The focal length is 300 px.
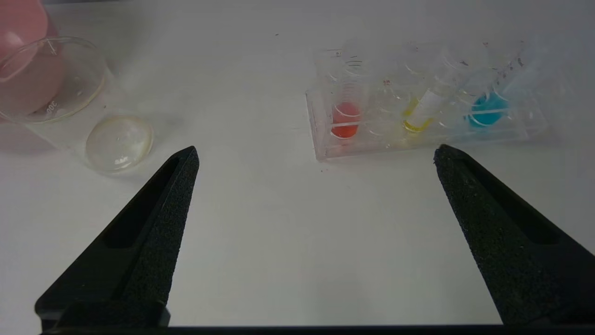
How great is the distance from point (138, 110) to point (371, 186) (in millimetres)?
269

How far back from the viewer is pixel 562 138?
33.9 cm

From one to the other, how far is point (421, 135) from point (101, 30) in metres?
0.412

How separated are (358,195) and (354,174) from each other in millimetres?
23

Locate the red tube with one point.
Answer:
[346, 118]

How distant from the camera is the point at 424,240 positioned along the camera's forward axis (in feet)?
0.948

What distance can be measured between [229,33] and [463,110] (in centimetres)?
29.5

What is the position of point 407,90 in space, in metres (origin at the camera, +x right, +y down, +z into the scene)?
(0.133, -0.087, 0.352)

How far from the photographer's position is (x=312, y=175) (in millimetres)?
311

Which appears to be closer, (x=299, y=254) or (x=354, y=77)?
(x=299, y=254)

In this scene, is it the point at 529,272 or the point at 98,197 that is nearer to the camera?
the point at 529,272

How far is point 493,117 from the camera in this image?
299 millimetres

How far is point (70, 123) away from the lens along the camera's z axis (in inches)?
9.40

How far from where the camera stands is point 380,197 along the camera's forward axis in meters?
0.305

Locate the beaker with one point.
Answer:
(51, 83)

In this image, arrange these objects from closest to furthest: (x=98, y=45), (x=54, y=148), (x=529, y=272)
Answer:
1. (x=529, y=272)
2. (x=54, y=148)
3. (x=98, y=45)

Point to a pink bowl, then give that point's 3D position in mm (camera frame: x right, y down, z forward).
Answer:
(21, 28), at (-299, -150, 326)

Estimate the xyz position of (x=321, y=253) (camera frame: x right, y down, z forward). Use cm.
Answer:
(2.5, 8.3, 28.1)

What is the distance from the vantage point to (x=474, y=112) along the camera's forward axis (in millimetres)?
303

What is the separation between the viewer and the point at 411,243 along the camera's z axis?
28.8 cm
